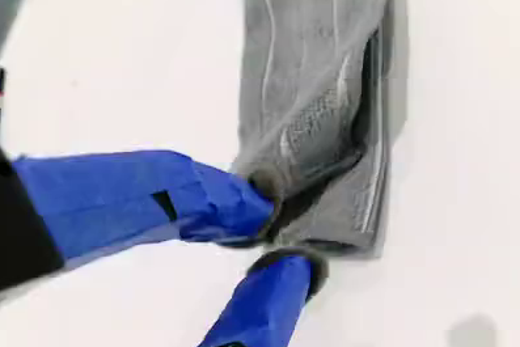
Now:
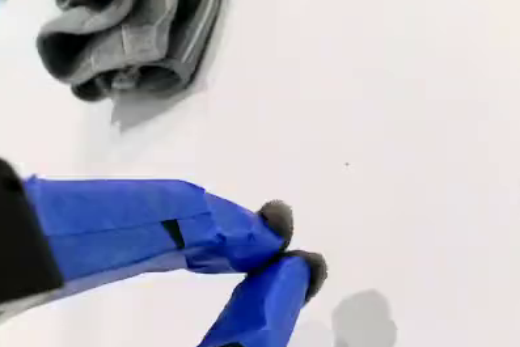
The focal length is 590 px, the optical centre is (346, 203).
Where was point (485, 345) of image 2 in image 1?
out of view
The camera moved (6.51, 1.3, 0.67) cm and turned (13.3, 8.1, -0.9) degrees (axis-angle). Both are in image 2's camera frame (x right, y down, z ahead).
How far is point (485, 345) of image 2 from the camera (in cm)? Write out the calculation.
Same point in image 1: out of view, so can't triangulate
Depth by eye ≈ 13.1 cm
